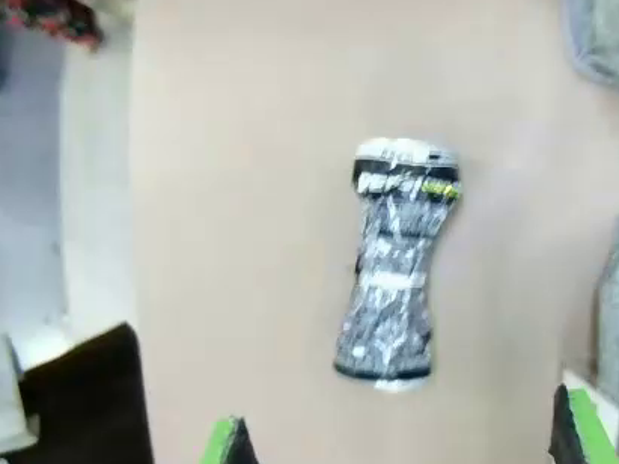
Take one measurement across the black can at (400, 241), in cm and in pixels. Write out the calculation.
Real span ~ 12.8 cm
Endpoints: (385, 390), (411, 139)
Span in the image = sqrt((411 - 385)**2 + (390 - 139)**2) = 252 px
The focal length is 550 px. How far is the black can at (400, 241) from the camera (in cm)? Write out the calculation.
Distance = focal length * real span / span in the image = 550 * 12.8 / 252 = 27.9 cm
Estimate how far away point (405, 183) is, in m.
0.27
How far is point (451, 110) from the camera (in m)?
0.30
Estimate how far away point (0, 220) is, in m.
1.60
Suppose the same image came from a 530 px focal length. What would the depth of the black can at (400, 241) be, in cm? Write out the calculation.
Distance = focal length * real span / span in the image = 530 * 12.8 / 252 = 26.9 cm
